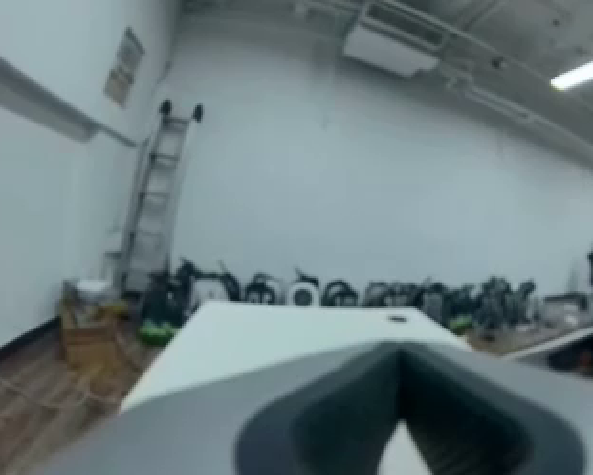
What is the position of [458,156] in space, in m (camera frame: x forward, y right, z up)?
(3.176, 2.023, 1.037)

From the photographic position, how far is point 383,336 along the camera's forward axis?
0.682 metres

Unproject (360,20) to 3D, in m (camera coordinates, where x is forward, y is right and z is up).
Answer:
(2.273, 0.479, 2.073)

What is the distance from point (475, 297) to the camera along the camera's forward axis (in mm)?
2933

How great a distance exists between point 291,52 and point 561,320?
4692 millimetres

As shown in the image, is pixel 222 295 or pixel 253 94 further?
pixel 253 94

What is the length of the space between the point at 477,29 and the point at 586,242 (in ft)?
14.040

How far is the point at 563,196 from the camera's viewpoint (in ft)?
11.112

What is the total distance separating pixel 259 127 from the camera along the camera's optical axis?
2.966 meters

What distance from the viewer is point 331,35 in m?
2.889

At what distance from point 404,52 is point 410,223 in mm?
1925

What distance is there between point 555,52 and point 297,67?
3.419 m

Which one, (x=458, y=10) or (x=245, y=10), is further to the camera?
(x=245, y=10)

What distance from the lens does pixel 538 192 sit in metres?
3.324

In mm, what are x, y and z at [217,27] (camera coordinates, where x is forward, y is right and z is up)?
(2847, -1031, 2244)

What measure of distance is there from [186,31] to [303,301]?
120.96 inches

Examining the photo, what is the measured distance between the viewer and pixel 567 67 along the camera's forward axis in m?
2.383

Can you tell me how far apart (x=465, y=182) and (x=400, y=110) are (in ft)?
4.204

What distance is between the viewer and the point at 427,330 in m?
0.714

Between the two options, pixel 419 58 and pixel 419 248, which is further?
pixel 419 248

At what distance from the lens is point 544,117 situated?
2.734m
